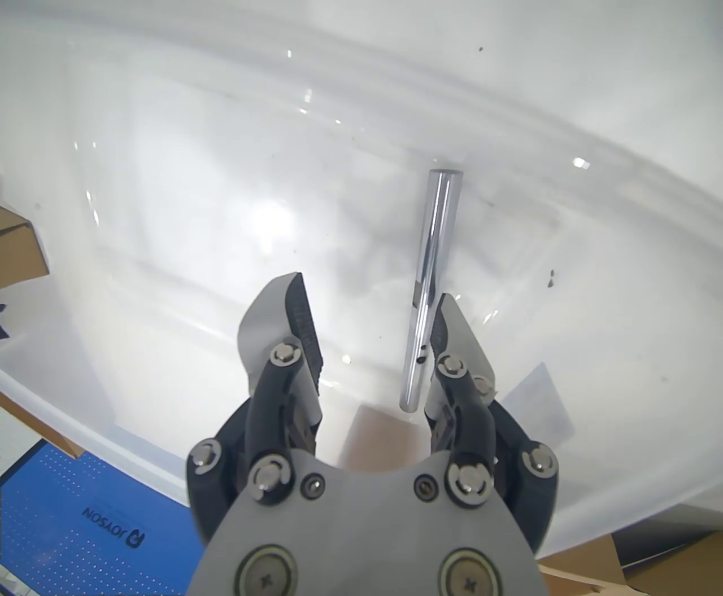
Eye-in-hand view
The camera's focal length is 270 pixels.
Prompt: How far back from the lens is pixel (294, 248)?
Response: 15.0 cm.

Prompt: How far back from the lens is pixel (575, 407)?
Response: 17.2 cm.

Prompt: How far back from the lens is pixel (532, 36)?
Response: 8.2 cm.

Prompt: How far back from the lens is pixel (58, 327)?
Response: 26.8 cm.

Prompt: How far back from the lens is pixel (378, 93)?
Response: 10.3 cm.

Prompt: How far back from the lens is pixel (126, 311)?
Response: 22.1 cm.

